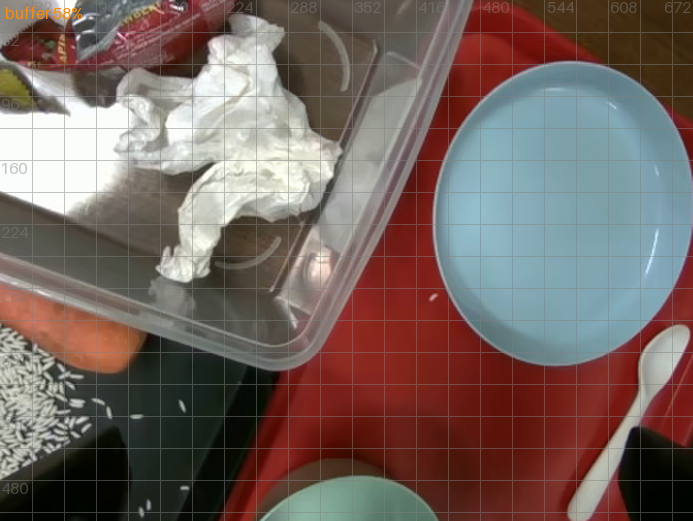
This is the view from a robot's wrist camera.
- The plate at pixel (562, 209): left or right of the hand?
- Right.
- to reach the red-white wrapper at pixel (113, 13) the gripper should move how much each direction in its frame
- Left 0.108 m / up 0.077 m / forward 0.160 m.
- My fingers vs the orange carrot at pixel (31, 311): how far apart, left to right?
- Left 0.154 m.
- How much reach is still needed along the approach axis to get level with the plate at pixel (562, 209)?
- About 0.244 m.
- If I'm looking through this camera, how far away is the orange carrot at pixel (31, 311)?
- About 0.225 m.
